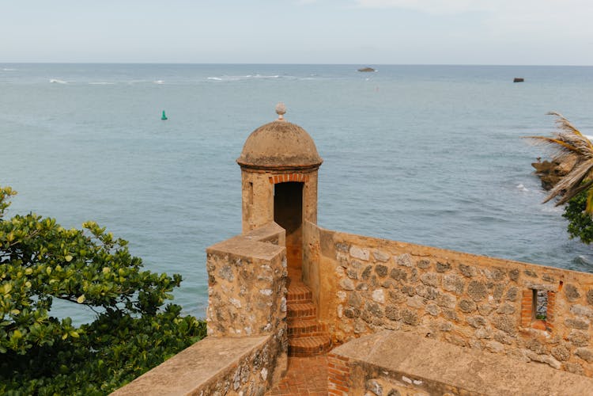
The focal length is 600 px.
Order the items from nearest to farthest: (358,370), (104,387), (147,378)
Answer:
(358,370) < (147,378) < (104,387)

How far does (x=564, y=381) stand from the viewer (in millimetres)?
4473

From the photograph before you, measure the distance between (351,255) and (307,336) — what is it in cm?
156

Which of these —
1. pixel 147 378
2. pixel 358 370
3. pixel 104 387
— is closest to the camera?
pixel 358 370

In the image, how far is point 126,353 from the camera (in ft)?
29.5

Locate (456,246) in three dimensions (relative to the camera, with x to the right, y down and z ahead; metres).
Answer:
(9.30, 2.83, 34.62)

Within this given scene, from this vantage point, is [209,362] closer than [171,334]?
Yes

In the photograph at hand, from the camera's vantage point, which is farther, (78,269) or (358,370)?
(78,269)

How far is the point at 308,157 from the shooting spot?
10.5m

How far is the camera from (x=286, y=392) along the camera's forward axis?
7.92 m

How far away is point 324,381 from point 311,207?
341 cm

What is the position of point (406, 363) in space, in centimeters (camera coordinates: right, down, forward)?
(90, 134, 484)

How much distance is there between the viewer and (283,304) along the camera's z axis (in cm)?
791

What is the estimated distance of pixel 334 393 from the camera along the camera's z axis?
20.3 feet

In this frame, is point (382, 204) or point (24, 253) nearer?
point (24, 253)

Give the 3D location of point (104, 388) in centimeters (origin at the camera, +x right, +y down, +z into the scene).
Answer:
(-264, 262, 820)

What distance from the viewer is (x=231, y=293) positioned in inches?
302

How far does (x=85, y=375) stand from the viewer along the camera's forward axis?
845 cm

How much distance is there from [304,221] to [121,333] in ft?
11.6

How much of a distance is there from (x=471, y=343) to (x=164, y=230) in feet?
98.0

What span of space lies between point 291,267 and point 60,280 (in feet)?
15.4

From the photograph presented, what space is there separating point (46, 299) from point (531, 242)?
31870 millimetres

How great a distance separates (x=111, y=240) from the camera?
33.8 ft
